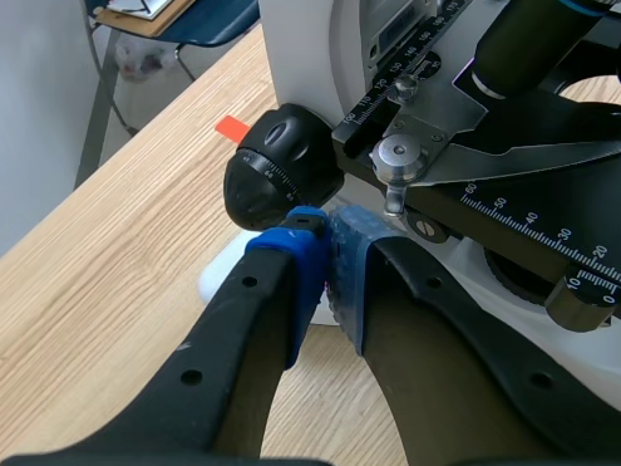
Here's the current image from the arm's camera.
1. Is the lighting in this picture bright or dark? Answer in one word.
Bright
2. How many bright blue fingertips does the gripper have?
The gripper has one bright blue fingertip; the other is a paler, translucent blue.
3. Need depth of pixel (3, 170) from the camera. Use centimeters. Don't use digits.
One hundred sixteen centimetres
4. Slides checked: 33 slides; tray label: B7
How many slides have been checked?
33 slides have been checked.
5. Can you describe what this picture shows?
A black gripper with blue-toned tips is held in front of a white and black instrument with marked scales and knobs, which sits on a light wood-grain table.
6. I want to know how far pixel (3, 170) is from the clip at (513, 160). Use centimeters. Don't use digits.
One hundred thirty centimetres
